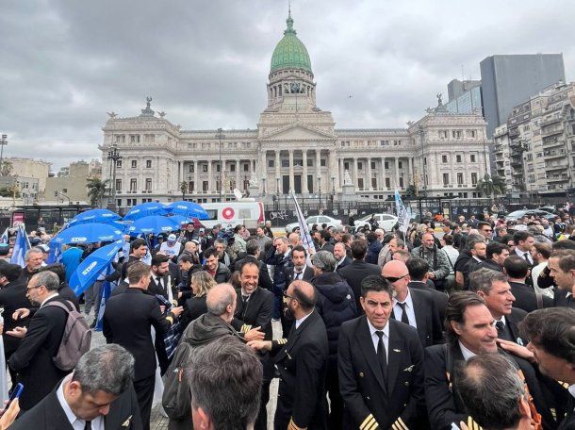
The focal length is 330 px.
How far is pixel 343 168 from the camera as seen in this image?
73.9m

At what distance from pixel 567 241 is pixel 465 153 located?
7275 centimetres

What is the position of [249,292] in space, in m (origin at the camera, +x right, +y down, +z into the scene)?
(-0.49, 1.00, 4.19)

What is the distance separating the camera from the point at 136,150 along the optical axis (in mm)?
65125

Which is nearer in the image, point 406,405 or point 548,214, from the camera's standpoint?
point 406,405

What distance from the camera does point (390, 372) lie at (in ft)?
9.95

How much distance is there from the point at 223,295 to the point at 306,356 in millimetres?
988

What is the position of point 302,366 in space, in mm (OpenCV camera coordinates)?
(139, 1441, 3105)

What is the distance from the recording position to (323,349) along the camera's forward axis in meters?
3.18

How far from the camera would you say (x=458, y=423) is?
2279 mm

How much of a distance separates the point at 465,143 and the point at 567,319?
7731 centimetres

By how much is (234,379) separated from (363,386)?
1840 millimetres

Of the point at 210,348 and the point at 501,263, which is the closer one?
the point at 210,348

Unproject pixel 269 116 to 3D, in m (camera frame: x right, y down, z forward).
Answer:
(-3.90, -20.91, 69.19)

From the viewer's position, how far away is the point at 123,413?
2.35 meters

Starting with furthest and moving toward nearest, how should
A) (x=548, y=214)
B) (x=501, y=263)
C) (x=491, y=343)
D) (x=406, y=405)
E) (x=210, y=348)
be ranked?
(x=548, y=214) > (x=501, y=263) > (x=406, y=405) > (x=491, y=343) > (x=210, y=348)

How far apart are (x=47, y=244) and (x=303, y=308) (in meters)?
11.4

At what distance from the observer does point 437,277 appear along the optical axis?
253 inches

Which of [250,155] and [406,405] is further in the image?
[250,155]

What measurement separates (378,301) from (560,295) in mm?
2483

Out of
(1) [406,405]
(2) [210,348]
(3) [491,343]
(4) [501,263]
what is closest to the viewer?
(2) [210,348]

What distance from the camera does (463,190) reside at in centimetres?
6812

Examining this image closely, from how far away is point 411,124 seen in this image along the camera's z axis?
74.9 metres
